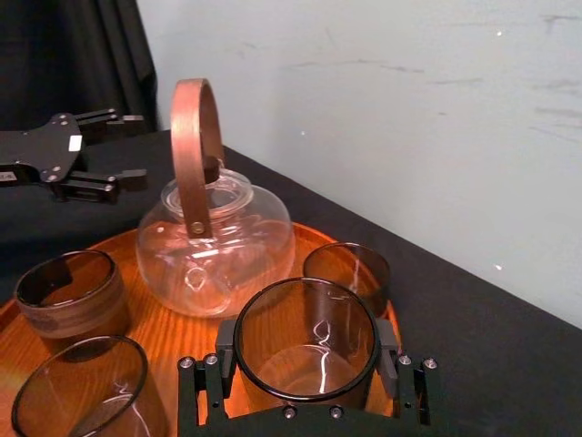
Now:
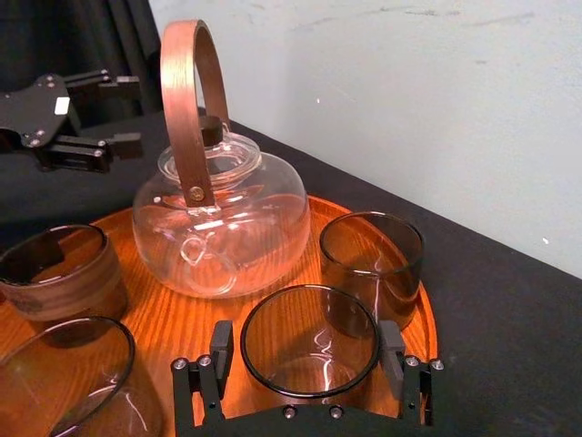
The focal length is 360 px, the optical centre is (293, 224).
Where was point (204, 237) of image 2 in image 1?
[202, 264]
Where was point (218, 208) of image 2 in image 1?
[215, 239]
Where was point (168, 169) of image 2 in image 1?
[170, 202]
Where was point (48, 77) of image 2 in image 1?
[62, 116]
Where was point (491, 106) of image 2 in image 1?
[451, 150]
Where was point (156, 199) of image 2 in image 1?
[160, 230]
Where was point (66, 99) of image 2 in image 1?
[79, 137]
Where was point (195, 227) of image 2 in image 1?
[193, 255]
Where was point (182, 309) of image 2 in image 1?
[180, 327]
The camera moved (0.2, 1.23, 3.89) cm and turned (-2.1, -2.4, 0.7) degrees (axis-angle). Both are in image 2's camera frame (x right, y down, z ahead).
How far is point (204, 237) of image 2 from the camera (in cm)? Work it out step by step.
Match in image 1: (202, 264)
Lens distortion: small
With the camera's turn undone = (202, 264) rotated by (2.1, 2.4, -0.7) degrees = (219, 251)
Disparity in x = 219 − 204 = 15 px
Pixels from centre = 219 − 293 = -74 px
Depth = (focal length × move right − pixels from centre × move ahead) / disparity = (360 × 0.2 − (-74) × 3.89) / 15 = (72 − (-287.86)) / 15 = 359.86 / 15 = 24.0 cm
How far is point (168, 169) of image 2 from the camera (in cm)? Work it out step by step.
Match in image 1: (170, 202)
Lens distortion: small
With the camera's turn undone = (170, 202) rotated by (2.1, 2.4, -0.7) degrees = (186, 190)
Disparity in y = 190 − 169 = 21 px
Pixels from centre = 190 − 224 = -34 px
Depth = (focal length × move down − pixels from centre × move ahead) / disparity = (360 × 1.23 − (-34) × 3.89) / 21 = (442.8 − (-132.26)) / 21 = 575.06 / 21 = 27.4 cm
